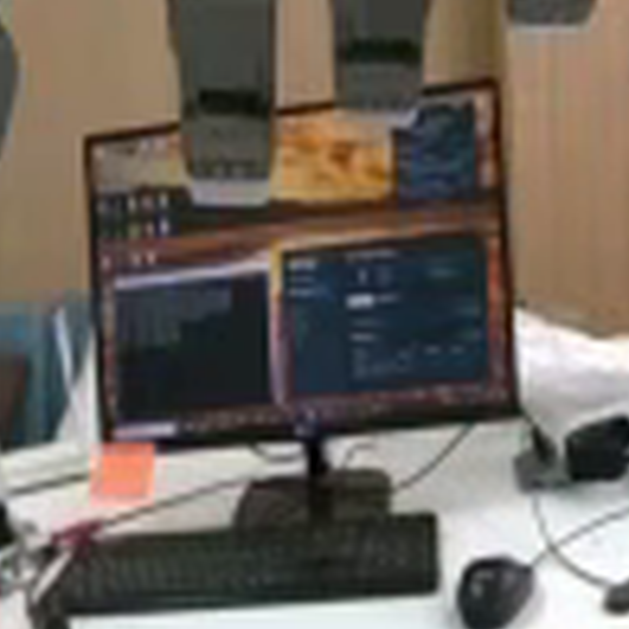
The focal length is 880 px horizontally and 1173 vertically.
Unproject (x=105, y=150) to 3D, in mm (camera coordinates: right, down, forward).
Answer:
(-271, -160, 1153)

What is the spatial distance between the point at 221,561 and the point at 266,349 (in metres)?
0.224

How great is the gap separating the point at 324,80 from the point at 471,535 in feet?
6.111

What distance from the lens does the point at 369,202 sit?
111.0 cm

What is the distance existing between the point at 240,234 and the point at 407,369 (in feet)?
0.814

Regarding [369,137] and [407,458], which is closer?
[369,137]

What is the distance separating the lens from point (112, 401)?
3.745ft

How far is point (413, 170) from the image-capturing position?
3.622 ft

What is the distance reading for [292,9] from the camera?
2.700 meters

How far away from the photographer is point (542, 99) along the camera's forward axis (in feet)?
8.522

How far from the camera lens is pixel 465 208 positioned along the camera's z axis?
1.094 m

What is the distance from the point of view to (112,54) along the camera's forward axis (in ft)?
8.943

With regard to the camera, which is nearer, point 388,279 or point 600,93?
point 388,279

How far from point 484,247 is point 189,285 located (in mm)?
375

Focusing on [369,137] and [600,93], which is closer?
[369,137]

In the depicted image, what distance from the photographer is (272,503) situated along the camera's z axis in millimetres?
1134

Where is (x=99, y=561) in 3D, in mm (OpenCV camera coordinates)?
(-253, 219, 1034)

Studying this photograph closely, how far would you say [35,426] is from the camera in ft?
8.232

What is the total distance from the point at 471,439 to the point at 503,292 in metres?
0.292

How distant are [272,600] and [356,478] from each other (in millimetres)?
291

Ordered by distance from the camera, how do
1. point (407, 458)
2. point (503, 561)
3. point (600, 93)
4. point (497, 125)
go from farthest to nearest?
point (600, 93) > point (407, 458) > point (497, 125) > point (503, 561)

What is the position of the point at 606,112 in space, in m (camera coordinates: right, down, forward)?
(0.869, -0.453, 2.607)

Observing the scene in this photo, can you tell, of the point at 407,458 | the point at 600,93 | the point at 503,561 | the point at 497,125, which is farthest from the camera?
the point at 600,93
